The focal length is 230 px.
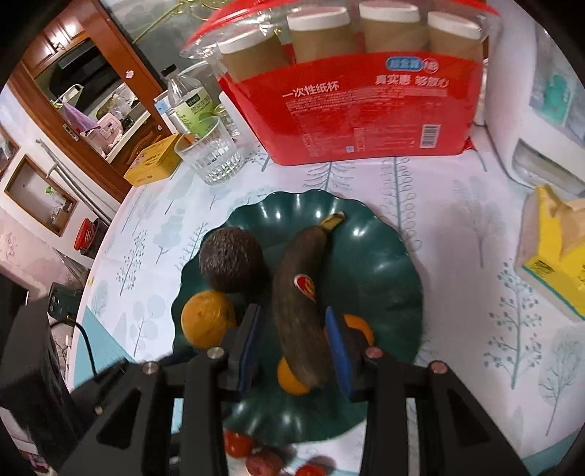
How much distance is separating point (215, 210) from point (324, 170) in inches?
6.27

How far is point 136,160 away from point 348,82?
0.555 m

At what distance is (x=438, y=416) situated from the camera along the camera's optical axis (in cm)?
4.3

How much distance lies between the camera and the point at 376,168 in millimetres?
245

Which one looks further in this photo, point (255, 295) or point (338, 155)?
point (338, 155)

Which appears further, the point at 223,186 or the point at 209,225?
the point at 223,186

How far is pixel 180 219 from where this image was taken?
0.321 m

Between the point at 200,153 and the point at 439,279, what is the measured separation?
33.1cm

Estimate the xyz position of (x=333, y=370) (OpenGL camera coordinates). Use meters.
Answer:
(0.026, -0.075, -0.126)

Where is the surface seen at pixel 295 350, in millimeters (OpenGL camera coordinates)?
(1, -62, -133)

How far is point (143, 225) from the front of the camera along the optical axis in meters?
0.360

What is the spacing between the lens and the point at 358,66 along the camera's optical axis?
5.38 inches

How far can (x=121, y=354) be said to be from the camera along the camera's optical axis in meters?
0.246

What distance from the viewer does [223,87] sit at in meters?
0.183

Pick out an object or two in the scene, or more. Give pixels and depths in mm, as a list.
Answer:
- banana (304, 311): 149 mm

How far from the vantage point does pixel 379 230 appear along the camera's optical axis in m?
0.186

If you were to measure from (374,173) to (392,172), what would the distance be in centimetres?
2.2

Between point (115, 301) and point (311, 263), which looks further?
point (115, 301)
